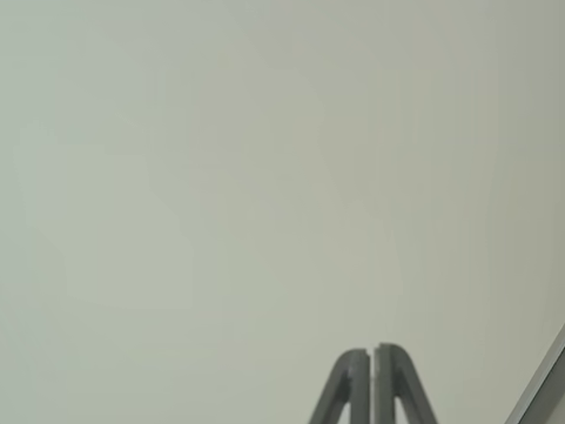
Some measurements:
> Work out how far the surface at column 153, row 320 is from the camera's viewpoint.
Around 76.3 centimetres.
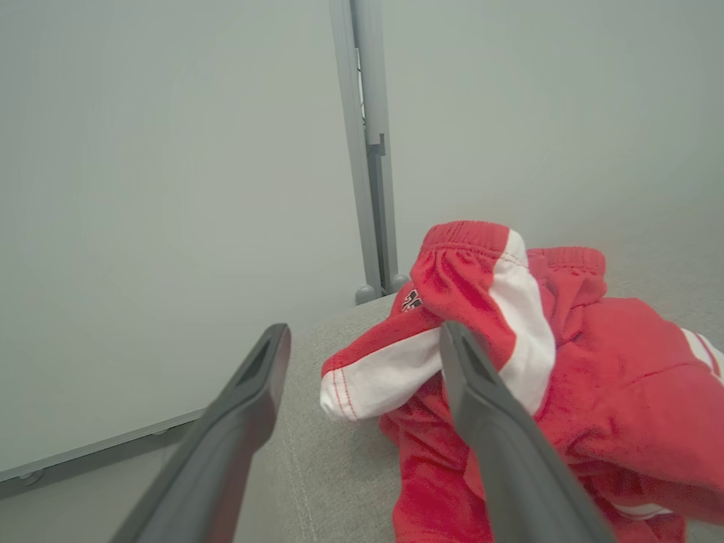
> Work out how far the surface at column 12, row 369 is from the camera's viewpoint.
Around 55.1 centimetres.
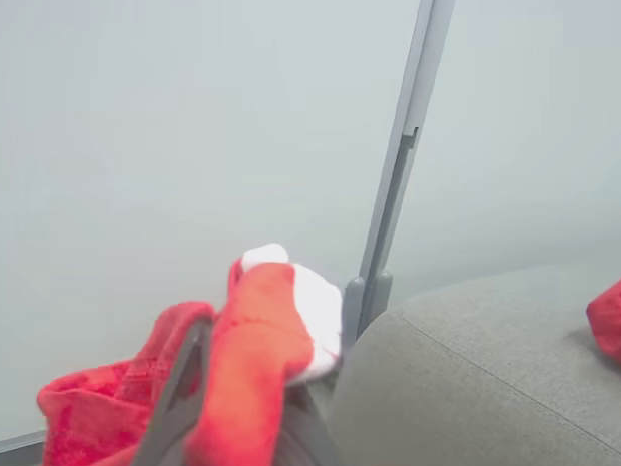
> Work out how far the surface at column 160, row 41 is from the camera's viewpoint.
Around 56.8 centimetres.
